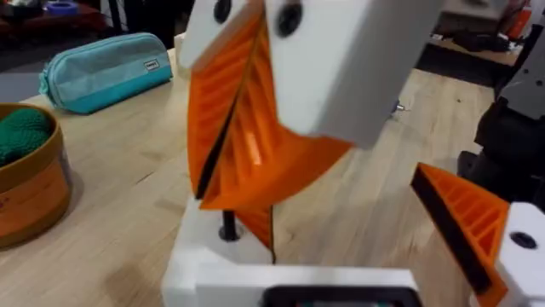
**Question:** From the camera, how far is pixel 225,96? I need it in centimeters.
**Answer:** 9.5

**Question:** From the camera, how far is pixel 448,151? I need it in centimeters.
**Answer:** 52.8

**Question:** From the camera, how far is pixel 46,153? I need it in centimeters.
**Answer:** 28.9

